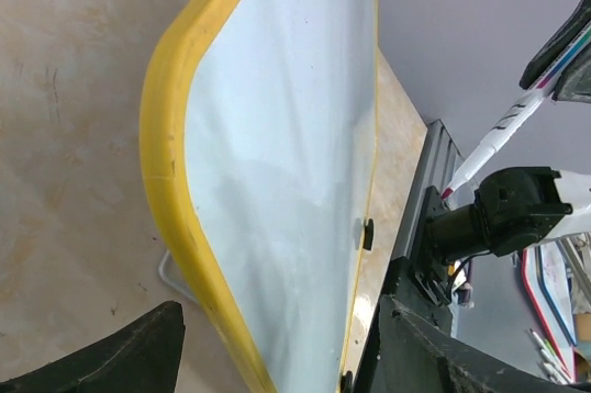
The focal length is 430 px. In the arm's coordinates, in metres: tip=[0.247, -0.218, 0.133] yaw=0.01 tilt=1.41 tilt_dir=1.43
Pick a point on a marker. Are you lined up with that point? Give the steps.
Marker: pixel (535, 96)
Going straight down, the gripper lands at: (278, 310)
Gap right in the image ≈ 0.101 m
Gap up in the image ≈ 0.118 m
Image right, in the arm's axes = (cos(yaw), sin(yaw)) = (cos(0.01), sin(0.01)) = (1.000, 0.010)
Image up, in the arm's axes = (-sin(yaw), cos(yaw)) = (-0.010, 1.000)
Move = gap right * image right + gap up * image up = 0.101 * (1.000, 0.010) + 0.118 * (-0.010, 1.000) = (0.100, 0.119) m
Target = tip + move = (0.247, -0.218) + (0.100, 0.119) = (0.347, -0.099) m
Length of the move = sqrt(0.100^2 + 0.119^2) = 0.155 m
Lined up (within 0.02 m)? 0.155 >= 0.02, so no
